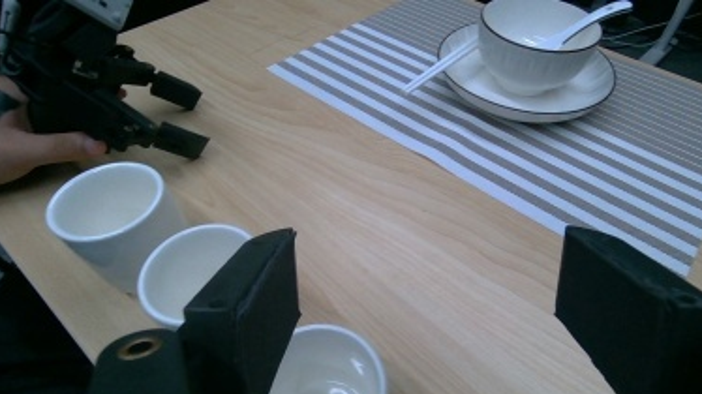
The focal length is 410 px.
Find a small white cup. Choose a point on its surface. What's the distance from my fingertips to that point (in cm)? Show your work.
Where the fingertips would meet: at (425, 256), depth ≈ 11.2 cm
Small white cup: at (188, 257), depth ≈ 23.6 cm
Forward = object depth - fingertip depth = 23.6 - 11.2 = 12.4 cm
Right of the fingertips ≈ -12.7 cm
Down from the fingertips ≈ 1.0 cm
Total distance = √(forward² + right² + down²) = √(12.4² + (-12.7)² + 1.0²) = 17.8 cm
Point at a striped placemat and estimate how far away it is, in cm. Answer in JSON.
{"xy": [622, 171], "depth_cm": 37.1}
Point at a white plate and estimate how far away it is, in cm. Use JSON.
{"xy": [505, 107], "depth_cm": 37.8}
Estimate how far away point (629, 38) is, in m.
1.943
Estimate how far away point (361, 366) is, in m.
0.208
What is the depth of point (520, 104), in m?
0.415
